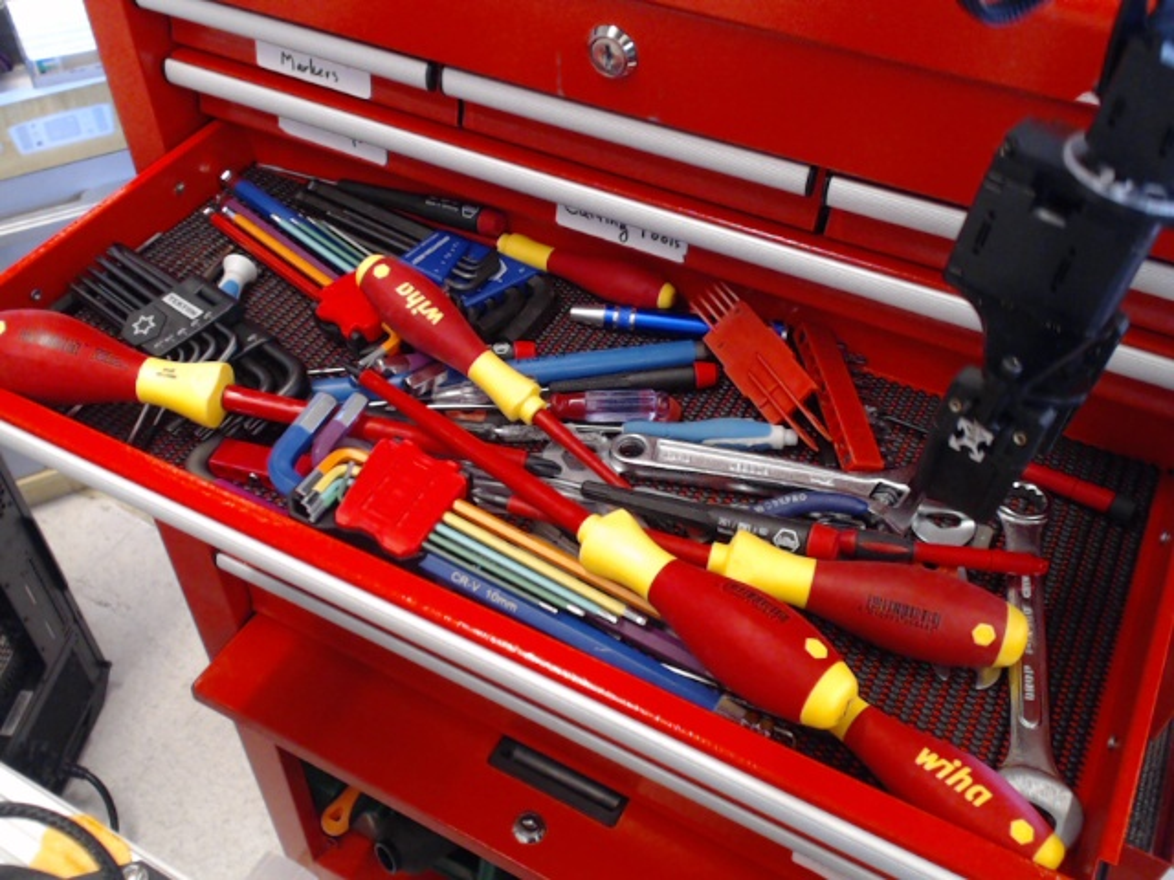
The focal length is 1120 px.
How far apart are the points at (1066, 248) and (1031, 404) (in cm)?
4.4
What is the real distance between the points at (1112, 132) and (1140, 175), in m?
0.013
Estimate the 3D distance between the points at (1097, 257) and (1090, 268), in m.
0.004
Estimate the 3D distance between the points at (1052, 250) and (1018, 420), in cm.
4.8
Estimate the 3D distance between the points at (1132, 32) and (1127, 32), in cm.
0.3
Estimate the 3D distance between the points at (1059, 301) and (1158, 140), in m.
0.051
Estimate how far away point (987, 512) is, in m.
0.339
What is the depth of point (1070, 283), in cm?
31.1
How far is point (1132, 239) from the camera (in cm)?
29.4
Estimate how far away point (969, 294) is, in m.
0.328
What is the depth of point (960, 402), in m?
0.320
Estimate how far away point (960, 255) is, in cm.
32.8
